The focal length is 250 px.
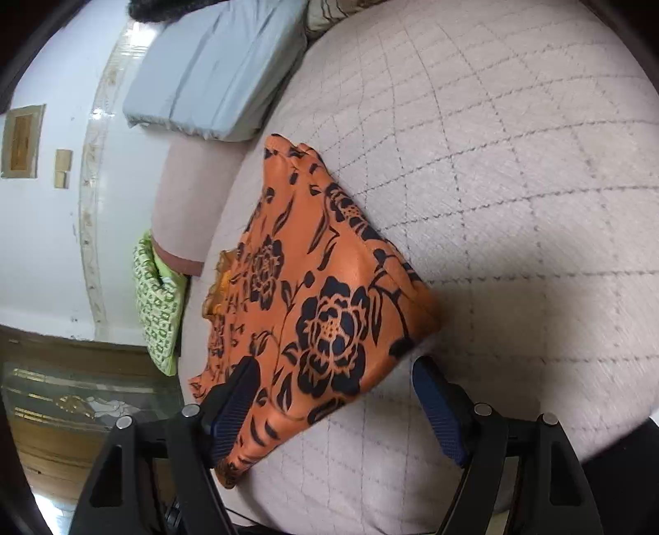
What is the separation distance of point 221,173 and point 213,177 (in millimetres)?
25

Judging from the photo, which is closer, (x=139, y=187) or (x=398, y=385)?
(x=398, y=385)

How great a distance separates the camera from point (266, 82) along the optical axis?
322 mm

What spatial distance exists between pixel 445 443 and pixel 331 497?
5.40 inches

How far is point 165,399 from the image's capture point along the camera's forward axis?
1.050 m

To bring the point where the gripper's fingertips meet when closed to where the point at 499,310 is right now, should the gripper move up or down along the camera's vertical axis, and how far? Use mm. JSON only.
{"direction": "up", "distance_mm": 26}

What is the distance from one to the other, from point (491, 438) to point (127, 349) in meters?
1.618

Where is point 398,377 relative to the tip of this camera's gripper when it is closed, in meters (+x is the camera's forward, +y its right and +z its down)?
(-0.004, 0.034, 0.012)

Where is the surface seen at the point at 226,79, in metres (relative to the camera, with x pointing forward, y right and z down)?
(0.283, -0.170, -0.335)

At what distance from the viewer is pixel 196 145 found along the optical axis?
459 millimetres

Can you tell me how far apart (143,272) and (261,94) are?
708 millimetres

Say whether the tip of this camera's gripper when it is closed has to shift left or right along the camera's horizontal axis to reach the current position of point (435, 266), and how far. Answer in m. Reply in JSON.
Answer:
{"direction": "right", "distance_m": 0.050}

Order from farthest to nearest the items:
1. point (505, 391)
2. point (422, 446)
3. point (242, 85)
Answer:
point (242, 85), point (422, 446), point (505, 391)

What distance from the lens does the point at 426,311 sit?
4.11 inches

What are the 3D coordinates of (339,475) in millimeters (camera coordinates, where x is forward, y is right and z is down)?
(142, 6, 133)

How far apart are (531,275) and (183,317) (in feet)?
3.051

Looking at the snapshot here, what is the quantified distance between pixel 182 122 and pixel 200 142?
0.439ft

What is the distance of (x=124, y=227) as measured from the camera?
0.758m

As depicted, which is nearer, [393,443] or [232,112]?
[393,443]

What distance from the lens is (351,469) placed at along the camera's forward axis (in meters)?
0.136

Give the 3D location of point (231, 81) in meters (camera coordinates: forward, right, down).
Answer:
(0.287, -0.160, -0.328)

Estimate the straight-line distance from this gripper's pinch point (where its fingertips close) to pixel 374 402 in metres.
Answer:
0.038

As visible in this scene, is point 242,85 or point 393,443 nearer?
point 393,443

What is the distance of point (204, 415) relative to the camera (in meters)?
0.069

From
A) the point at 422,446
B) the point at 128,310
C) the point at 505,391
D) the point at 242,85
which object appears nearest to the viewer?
the point at 505,391

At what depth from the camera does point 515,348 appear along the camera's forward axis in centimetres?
8.1

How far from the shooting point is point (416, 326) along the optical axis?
0.335 feet
